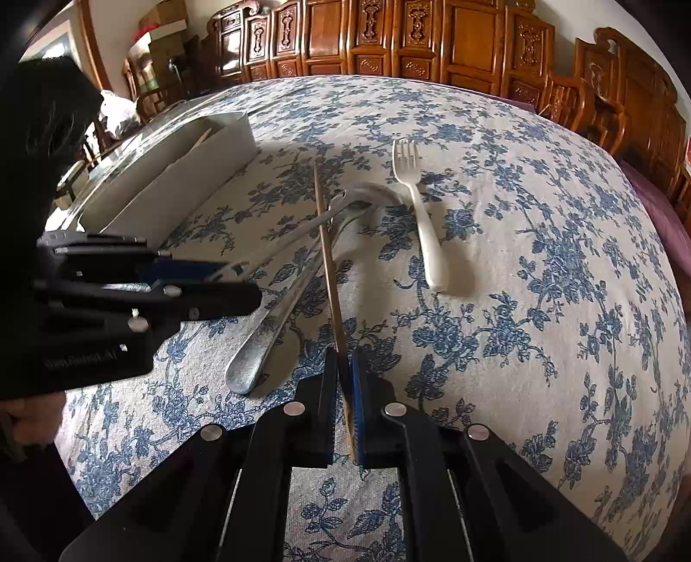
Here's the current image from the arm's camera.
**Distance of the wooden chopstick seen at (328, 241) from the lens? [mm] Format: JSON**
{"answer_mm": 163}

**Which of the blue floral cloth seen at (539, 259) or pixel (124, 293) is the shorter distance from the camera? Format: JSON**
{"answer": "pixel (124, 293)"}

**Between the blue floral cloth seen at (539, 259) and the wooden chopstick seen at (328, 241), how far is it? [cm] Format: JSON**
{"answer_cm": 15.3}

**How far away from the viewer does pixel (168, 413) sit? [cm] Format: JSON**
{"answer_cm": 11.8}

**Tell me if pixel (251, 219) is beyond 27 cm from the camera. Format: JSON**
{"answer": false}

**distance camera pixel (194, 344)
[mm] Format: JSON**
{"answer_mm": 142}

